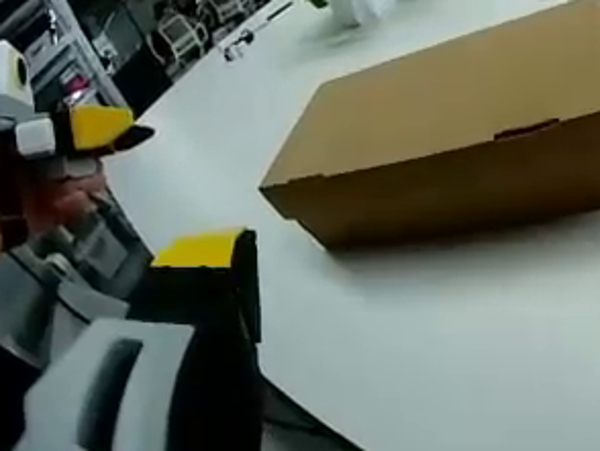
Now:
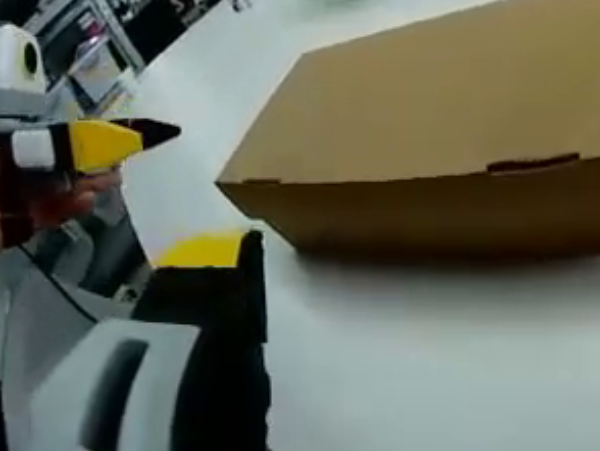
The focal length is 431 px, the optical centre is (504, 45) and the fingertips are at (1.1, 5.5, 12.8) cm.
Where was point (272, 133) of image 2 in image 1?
[305, 143]
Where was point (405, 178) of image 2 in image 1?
[426, 155]
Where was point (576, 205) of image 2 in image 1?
[559, 166]
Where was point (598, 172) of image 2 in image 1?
[574, 135]
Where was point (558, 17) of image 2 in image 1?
[537, 35]
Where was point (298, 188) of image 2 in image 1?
[337, 180]
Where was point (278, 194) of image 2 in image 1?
[315, 191]
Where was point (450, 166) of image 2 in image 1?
[461, 142]
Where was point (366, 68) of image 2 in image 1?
[385, 88]
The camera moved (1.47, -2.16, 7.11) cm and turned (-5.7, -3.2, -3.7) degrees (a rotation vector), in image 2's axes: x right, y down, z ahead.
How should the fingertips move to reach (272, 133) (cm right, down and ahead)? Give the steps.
In image 1: (305, 143)
Lens distortion: too large to triangulate
Depth by eye ≈ 26.8 cm
Right of the camera ≈ -16.3 cm
Down from the camera ≈ 6.2 cm
From the fingertips = (right, down, depth) − fingertips = (-16.3, 6.2, 26.8) − (1.1, 5.5, 12.8) = (-17.4, 0.7, 14.0) cm
Would closing now pinch that exact spot? no
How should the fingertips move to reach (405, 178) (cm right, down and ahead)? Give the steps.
In image 1: (426, 155)
Lens distortion: small
Corrected for the turn = (426, 155) rotated by (5.7, 3.2, 3.7) degrees = (447, 105)
Disparity in y = 105 − 178 = -73 px
Pixels from centre = 105 − 45 = 60 px
Depth = (focal length × move down − pixels from centre × move ahead) / disparity = (431 × (-2.16) − 60 × 7.11) / (-73) = (-930.96 − 426.6) / (-73) = -1357.56 / (-73) = 18.6 cm
Right of the camera ≈ -4.5 cm
Down from the camera ≈ 6.0 cm
From the fingertips = (right, down, depth) − fingertips = (-4.5, 6.0, 18.6) − (1.1, 5.5, 12.8) = (-5.6, 0.5, 5.8) cm
Would closing now pinch that exact spot? no
